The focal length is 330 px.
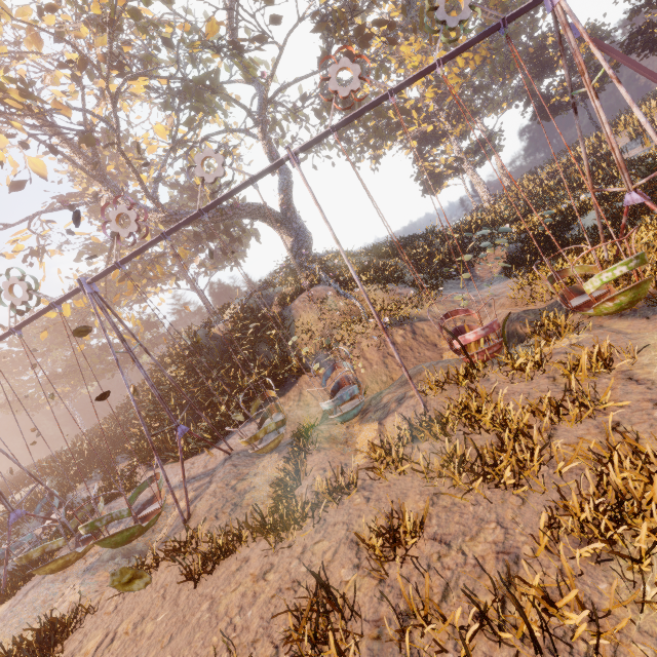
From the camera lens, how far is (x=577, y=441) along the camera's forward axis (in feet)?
13.4

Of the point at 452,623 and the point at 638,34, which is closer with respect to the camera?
the point at 452,623

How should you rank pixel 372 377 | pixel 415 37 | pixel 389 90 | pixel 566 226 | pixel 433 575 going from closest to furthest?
pixel 433 575, pixel 389 90, pixel 372 377, pixel 566 226, pixel 415 37

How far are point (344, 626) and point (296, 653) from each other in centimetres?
51

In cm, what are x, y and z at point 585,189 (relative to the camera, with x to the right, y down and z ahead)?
(1478, -799, 1888)

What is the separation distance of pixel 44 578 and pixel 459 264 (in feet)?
65.1

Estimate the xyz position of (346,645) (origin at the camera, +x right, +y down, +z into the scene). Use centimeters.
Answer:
(17, 302, 313)

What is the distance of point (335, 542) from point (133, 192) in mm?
46612

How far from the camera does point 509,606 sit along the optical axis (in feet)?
9.39

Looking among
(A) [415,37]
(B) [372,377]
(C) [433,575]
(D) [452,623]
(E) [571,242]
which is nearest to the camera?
(D) [452,623]

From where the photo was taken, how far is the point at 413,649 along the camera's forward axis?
2930 millimetres

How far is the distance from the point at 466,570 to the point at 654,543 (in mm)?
1578

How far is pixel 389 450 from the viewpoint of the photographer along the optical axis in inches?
226

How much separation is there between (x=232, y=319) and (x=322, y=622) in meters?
14.2

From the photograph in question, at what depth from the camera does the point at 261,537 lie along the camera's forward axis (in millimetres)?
5738

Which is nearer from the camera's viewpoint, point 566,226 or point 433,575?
point 433,575

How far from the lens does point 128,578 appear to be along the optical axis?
2646 mm

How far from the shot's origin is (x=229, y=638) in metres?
4.03

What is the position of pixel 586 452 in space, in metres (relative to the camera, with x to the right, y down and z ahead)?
(3.06, 1.46, 3.89)

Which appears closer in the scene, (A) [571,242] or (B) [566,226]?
(A) [571,242]

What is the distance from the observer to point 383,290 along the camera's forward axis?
14633mm

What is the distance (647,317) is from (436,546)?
6.11 m

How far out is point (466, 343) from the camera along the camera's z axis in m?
6.93
